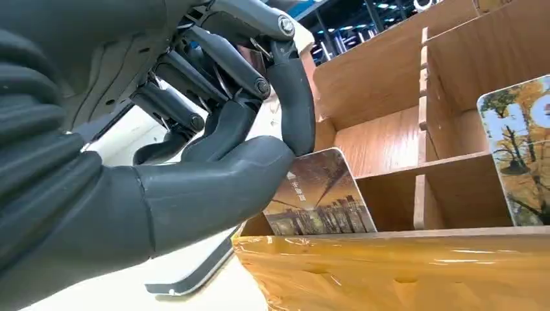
Distance of the surface at (528,109) relative to the surface at (525,161) in millimeters? Tell me briefly. approx 18 mm
Does the surface at (525,161) fall at a range of less than 200 mm from the camera? Return a boolean. true
distance from camera to the surface at (329,144) in millimeters? Tell me briefly. 255 mm from the camera.
Distance of the surface at (329,144) relative to the surface at (533,171) in millimeters? Tell me briefly. Close to 167 mm.
Depth check: which is nearer the camera, the surface at (250,267) or the surface at (531,151)? Tell me briefly. The surface at (531,151) is the nearer one.
